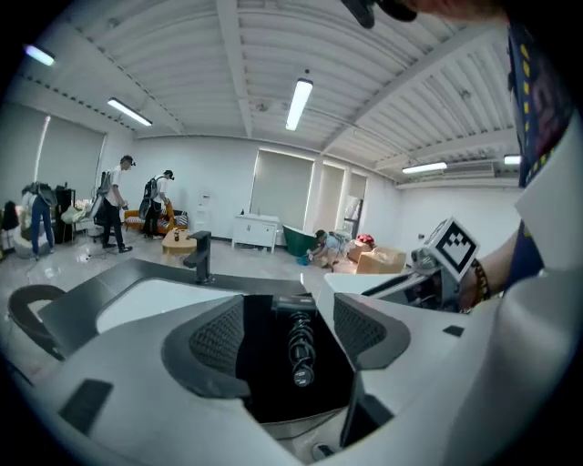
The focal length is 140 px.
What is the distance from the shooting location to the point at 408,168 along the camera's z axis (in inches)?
105.82

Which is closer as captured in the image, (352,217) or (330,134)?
(330,134)

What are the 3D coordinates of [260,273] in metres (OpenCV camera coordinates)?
(-0.452, 0.717, 2.187)

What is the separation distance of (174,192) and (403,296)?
4372 mm

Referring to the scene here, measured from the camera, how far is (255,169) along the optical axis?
11.092 feet

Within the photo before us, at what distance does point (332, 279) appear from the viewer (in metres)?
1.062

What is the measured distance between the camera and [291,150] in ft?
11.305

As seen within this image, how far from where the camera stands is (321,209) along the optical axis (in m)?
3.932

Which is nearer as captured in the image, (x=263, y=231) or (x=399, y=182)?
(x=263, y=231)

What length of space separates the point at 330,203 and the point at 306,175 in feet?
3.572

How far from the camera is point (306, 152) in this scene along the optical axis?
3524 mm

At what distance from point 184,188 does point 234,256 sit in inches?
90.56

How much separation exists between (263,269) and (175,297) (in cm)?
205.3

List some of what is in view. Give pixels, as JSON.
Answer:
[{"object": "dryer", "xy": [296, 342]}]

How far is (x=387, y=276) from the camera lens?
49.30 inches

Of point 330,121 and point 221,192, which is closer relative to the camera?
point 330,121

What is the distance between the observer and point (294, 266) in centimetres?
271.3

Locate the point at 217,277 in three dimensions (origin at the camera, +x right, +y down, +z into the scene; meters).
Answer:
(-0.283, 0.188, 0.496)
